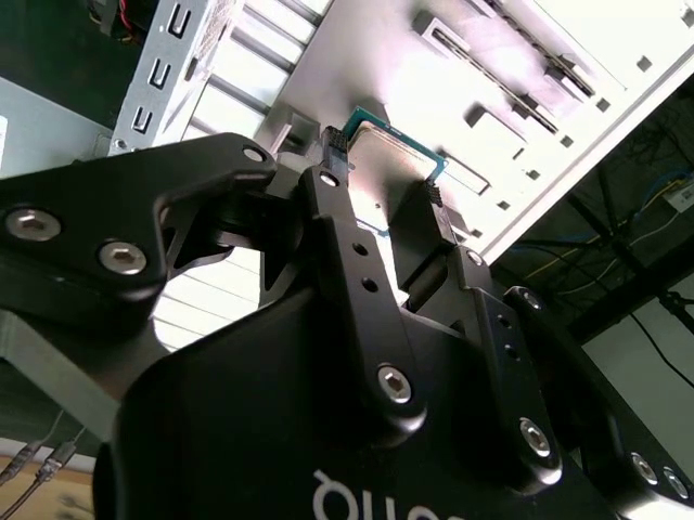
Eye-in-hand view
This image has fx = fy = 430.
Q: Say how far pixel (24,37) is from pixel (168,59). I need it in inches.
A: ~7.9 in
Q: If I'm looking through this camera, how far away is pixel (292,450)? I need it in inches.
A: Roughly 2.3 in.
Q: i need the depth for pixel (301,425)
I need it in inches.
A: Pixel (301,425) sits about 2.5 in away.
Q: Let me know the depth of pixel (99,47). I need it in inches.
A: I'd estimate 11.5 in.
Q: In this picture, how far from the camera is pixel (168,59)? I need it in inches.
A: Maybe 6.5 in.
Q: which one is more distant pixel (585,420) or pixel (652,339)
A: Pixel (652,339) is further away.
Q: How much is the distance from pixel (292,450) to pixel (652,339)? I need it in inches.
A: That's roughly 52.4 in.
